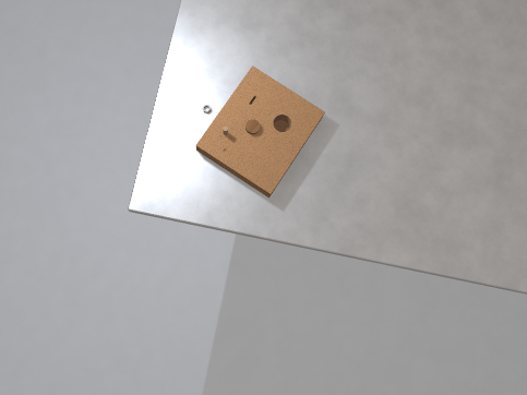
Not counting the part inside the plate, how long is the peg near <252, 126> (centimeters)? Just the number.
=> 1.1
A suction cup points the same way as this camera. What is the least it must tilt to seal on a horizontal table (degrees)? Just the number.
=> 12
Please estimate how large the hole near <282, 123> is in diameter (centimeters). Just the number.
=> 3.8
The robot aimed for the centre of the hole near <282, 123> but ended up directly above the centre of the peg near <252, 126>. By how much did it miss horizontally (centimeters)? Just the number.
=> 6.3
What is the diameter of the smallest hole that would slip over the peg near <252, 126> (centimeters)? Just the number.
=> 2.9
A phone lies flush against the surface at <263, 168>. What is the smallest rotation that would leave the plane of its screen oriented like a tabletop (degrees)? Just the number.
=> 0
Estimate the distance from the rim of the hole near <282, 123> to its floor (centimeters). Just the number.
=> 3.6
